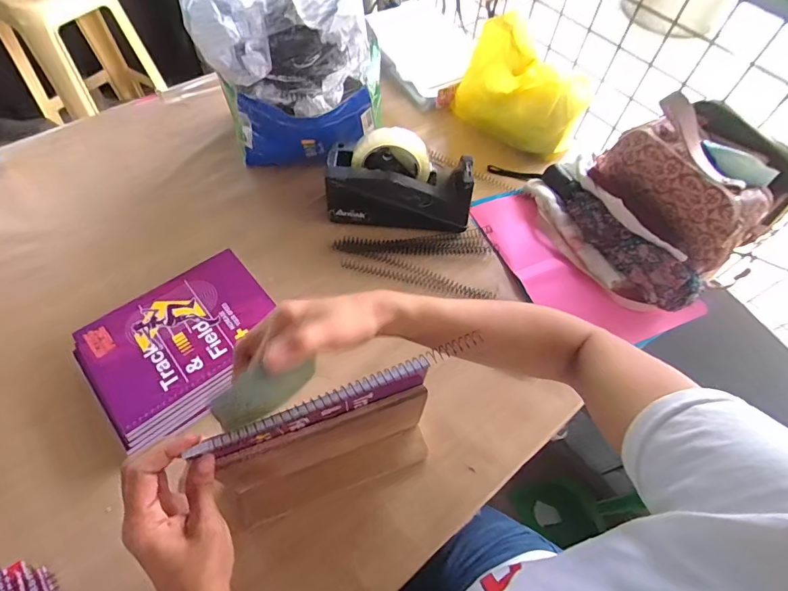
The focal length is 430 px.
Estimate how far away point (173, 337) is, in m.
0.502
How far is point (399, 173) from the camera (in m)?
0.560
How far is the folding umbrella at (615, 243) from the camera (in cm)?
60.7
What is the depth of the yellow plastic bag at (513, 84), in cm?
68.8
